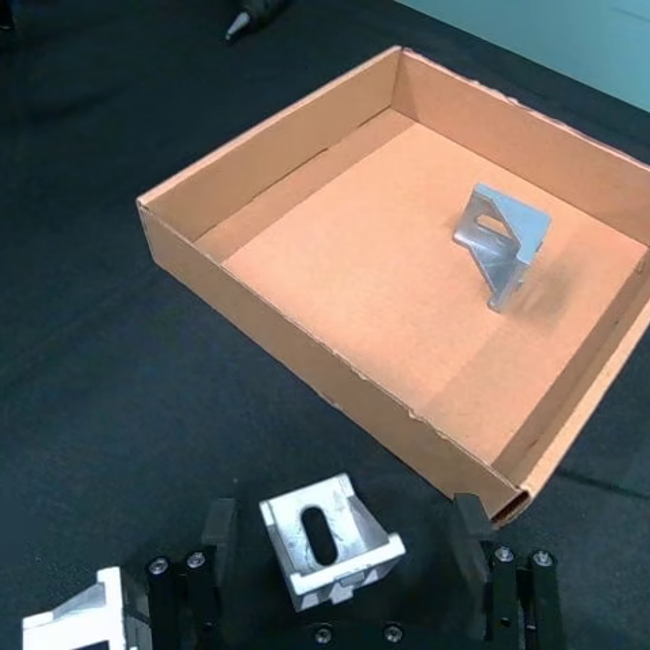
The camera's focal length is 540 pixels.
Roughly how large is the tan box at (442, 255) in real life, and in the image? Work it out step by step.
Real size ≈ 19.8 cm
Edges: (252, 130), (617, 371)
Apparent size = √((617 − 252)² + (371 − 130)²) = 437 px
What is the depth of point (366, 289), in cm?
26.4
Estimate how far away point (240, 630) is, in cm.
17.8
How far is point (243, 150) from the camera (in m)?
0.270
